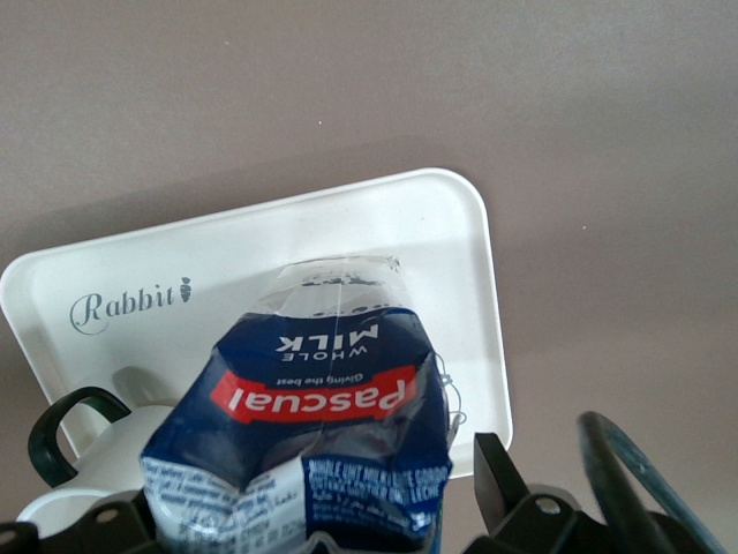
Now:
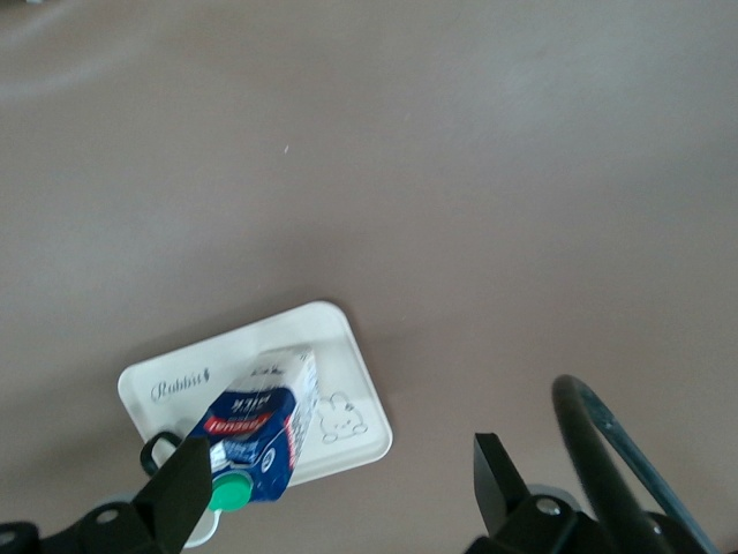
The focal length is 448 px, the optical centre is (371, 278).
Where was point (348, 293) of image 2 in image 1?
[492, 162]
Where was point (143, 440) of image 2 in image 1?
[46, 398]
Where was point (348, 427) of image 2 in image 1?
hidden
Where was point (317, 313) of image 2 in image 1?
[428, 194]
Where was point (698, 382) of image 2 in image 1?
out of view
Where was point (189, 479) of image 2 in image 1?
on the gripper
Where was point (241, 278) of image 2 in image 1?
[284, 99]
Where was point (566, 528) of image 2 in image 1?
on the gripper
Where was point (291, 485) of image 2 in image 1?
hidden
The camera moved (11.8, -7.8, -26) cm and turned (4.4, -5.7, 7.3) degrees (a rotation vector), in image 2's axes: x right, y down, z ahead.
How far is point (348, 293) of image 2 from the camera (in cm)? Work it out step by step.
In image 1: (492, 162)
Lens distortion: small
Corrected for the turn = (492, 162) rotated by (-4.4, 5.7, -7.3) degrees = (525, 178)
Parallax in x = 525 − 348 = 177 px
Pixels from centre = 525 − 371 = 154 px
Depth = (focal length × move right − pixels from centre × move ahead) / parallax = (448 × 11.8 − 154 × (-26)) / 177 = (5286.4 − (-4004)) / 177 = 9290.4 / 177 = 52.5 cm
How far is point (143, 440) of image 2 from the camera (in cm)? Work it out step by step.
In image 1: (46, 398)
Lens distortion: small
Corrected for the turn = (46, 398) rotated by (-4.4, 5.7, -7.3) degrees = (121, 463)
Parallax in y = 463 − 440 = 23 px
Pixels from centre = 463 − 278 = 185 px
Depth = (focal length × move down − pixels from centre × move ahead) / parallax = (448 × (-7.8) − 185 × (-26)) / 23 = (-3494.4 − (-4810)) / 23 = 1315.6 / 23 = 57.2 cm
